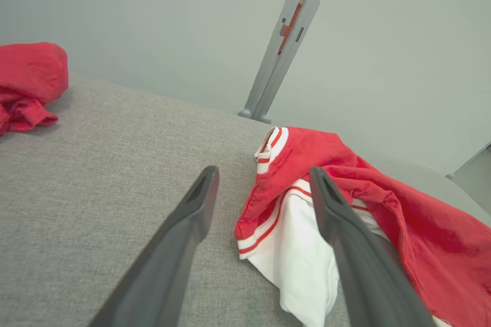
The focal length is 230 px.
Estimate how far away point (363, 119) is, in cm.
77.4
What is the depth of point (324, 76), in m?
0.66
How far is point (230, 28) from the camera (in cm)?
55.1
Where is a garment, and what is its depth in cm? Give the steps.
Position in the image: (11, 76)
Edge pixels: (5, 46), (16, 131)
Span in the image = sqrt((16 - 5)^2 + (131 - 46)^2) = 86 px
Physical span: about 7.5 cm
Depth = focal length * physical span / span in the image = 230 * 7.5 / 86 = 20.1 cm
